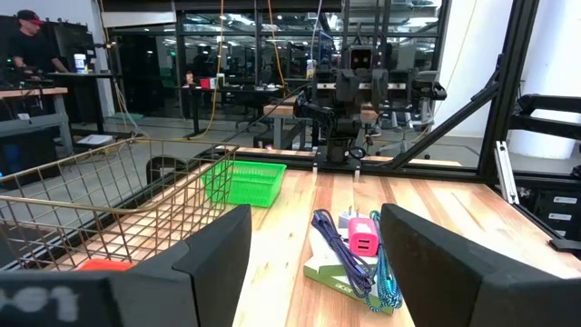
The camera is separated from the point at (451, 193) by 0.650 m.
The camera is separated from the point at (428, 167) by 0.770 m.
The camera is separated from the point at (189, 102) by 4.194 m.
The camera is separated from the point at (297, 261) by 0.409 m.
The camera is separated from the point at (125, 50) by 4.058 m.
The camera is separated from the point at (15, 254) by 0.350 m.
